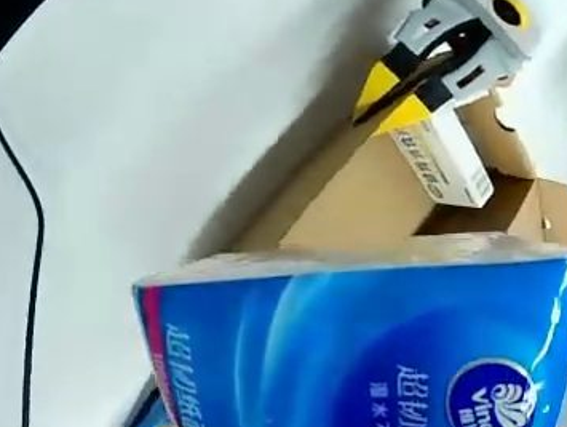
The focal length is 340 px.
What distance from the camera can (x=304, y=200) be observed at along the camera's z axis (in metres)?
0.214

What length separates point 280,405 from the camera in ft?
0.185

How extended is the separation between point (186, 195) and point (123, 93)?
0.097 m

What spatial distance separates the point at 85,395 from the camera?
0.734 feet

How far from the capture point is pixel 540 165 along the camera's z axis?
1.338 ft

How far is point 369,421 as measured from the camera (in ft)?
0.171

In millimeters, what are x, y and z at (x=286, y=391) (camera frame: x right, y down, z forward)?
(0, 32, 56)

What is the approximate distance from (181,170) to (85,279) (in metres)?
0.111

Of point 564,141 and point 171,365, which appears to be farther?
point 564,141

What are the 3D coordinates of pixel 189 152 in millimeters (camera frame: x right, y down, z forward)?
(-73, -48, 249)

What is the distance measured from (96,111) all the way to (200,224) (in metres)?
0.125

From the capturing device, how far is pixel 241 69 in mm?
256

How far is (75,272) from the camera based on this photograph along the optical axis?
22.2cm

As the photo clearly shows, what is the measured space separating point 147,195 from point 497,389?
0.245 m

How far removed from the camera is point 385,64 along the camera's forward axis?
0.694 feet

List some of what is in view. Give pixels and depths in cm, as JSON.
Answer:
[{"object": "blue Vinda tissue pack", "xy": [369, 424], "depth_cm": 5.2}]

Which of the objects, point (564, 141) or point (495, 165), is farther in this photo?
point (564, 141)

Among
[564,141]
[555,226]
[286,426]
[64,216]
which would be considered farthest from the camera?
[564,141]
